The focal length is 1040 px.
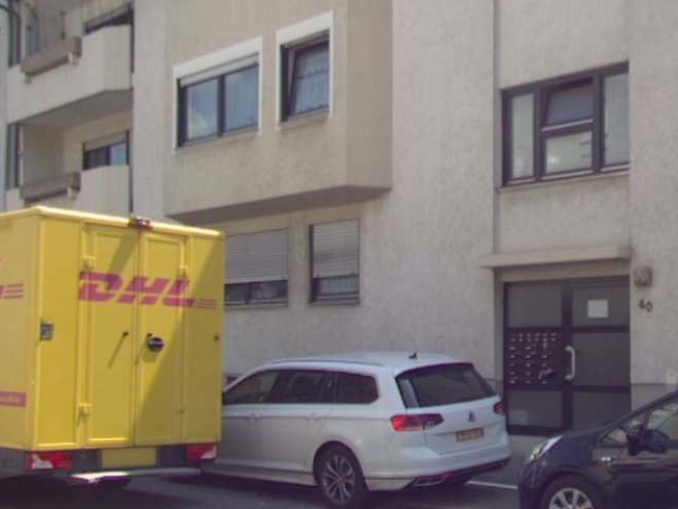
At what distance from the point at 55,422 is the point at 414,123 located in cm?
773

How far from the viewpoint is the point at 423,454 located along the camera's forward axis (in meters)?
9.62

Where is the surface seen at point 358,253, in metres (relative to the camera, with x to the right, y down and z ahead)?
(0.31, 0.00, 16.06)

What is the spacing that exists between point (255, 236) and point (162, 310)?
26.2 ft

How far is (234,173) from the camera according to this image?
688 inches

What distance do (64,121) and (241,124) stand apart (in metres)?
8.14

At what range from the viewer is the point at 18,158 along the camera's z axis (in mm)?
25008

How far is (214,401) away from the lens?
10.4m

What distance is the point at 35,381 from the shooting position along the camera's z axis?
360 inches

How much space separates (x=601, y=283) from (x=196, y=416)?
18.0 ft

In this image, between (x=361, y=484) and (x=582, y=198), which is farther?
(x=582, y=198)

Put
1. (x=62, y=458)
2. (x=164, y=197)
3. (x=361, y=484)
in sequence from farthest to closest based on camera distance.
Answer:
(x=164, y=197) → (x=361, y=484) → (x=62, y=458)

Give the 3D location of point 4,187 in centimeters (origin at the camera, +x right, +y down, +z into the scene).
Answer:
(-781, -149, 2520)

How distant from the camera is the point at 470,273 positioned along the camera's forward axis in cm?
1419

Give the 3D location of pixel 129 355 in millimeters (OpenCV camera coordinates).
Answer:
(-1935, 918, 9767)

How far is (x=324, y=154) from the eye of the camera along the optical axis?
51.8ft

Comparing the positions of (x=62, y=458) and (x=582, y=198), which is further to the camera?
(x=582, y=198)

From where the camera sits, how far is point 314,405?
10.7m

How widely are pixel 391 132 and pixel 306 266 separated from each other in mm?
2710

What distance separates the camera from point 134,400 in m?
9.77

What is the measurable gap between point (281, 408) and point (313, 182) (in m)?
5.66

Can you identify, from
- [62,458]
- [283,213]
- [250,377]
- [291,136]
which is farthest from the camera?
[283,213]
